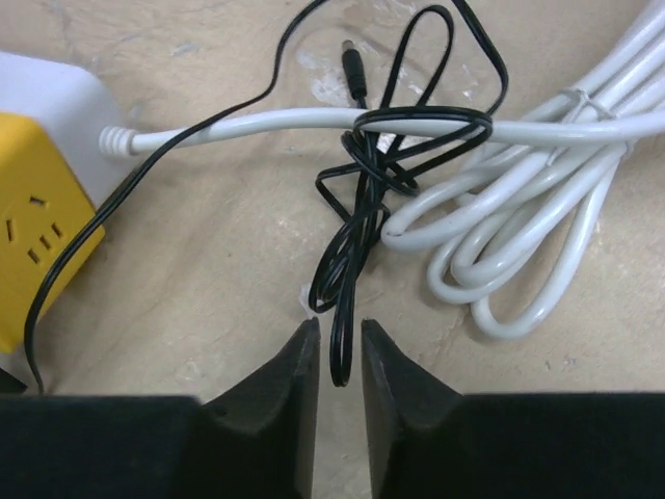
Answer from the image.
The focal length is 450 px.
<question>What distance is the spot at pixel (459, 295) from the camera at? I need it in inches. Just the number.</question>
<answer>6.4</answer>
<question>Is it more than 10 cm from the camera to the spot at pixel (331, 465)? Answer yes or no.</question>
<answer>yes</answer>
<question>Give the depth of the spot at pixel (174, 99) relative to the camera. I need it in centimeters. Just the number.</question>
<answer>20.9</answer>
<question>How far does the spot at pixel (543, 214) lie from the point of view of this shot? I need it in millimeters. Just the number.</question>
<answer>145</answer>
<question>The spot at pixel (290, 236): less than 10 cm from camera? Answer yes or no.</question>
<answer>no</answer>
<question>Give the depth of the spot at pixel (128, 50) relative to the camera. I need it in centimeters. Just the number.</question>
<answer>21.7</answer>
